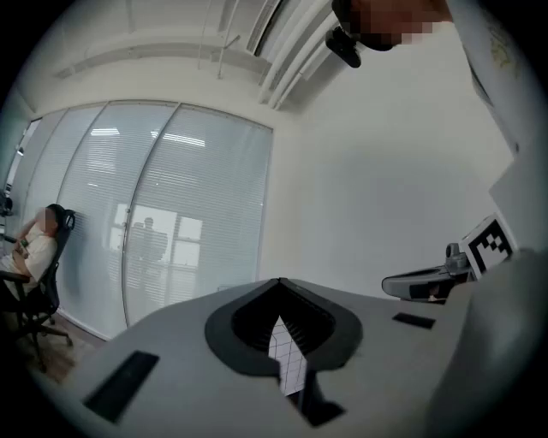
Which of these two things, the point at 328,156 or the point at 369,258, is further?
the point at 328,156

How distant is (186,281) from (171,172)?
83.8cm

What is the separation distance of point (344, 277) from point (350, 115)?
110.4 centimetres

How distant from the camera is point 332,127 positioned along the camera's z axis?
89.3 centimetres

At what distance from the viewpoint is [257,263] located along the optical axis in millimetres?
995

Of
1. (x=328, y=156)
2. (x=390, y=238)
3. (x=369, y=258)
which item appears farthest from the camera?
(x=328, y=156)

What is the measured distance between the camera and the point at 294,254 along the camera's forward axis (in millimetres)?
1112

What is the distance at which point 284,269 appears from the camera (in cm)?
108.7

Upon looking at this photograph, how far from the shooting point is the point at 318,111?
1087 mm

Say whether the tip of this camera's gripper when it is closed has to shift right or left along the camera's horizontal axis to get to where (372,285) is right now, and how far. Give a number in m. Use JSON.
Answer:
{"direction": "right", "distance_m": 0.457}

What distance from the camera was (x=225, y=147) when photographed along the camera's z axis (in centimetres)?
103.6

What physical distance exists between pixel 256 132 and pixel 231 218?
942 mm

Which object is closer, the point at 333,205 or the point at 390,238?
the point at 390,238

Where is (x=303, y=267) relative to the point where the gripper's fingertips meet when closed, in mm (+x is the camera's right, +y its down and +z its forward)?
(213, 341, 866)

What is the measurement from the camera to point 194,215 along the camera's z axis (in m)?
0.871

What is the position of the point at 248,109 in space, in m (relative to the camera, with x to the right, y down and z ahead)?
(-0.304, -1.224, 1.194)

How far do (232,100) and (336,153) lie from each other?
4.277ft

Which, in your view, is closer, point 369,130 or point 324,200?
point 369,130

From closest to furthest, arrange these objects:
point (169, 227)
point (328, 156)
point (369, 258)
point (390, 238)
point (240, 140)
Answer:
1. point (390, 238)
2. point (369, 258)
3. point (169, 227)
4. point (328, 156)
5. point (240, 140)

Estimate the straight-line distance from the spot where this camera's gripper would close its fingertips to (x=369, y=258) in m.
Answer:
0.646

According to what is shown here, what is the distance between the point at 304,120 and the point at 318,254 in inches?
60.24

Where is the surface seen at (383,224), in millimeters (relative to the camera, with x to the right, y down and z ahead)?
(511, 32, 511)

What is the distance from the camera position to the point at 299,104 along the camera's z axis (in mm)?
1509

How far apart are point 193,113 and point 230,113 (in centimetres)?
37.5

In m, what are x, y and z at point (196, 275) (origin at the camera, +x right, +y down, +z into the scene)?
(-0.574, 0.417, 0.808)

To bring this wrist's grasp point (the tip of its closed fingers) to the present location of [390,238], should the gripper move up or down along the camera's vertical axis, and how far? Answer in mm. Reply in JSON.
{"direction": "down", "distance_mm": 39}

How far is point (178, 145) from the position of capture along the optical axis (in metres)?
0.856
